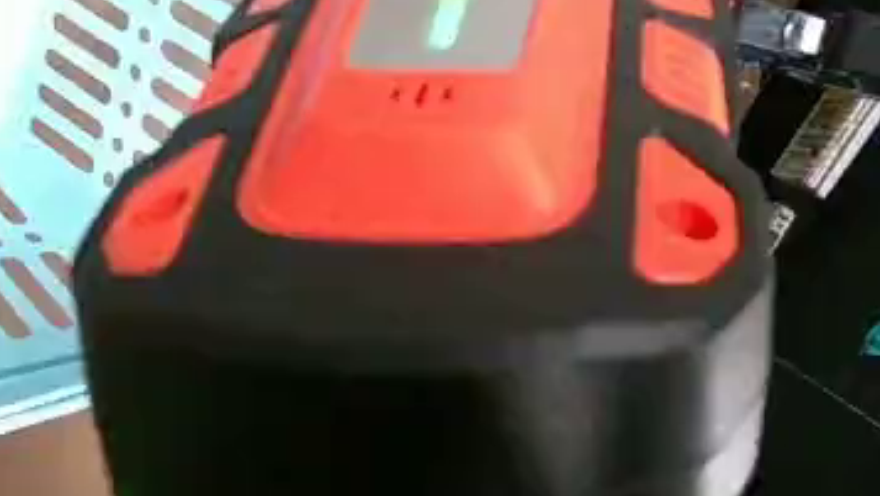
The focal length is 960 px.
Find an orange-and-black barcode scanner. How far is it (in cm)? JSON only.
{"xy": [425, 299], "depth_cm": 7.2}
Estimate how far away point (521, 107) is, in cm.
8.6
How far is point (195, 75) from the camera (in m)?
0.430
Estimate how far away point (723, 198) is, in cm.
8.3
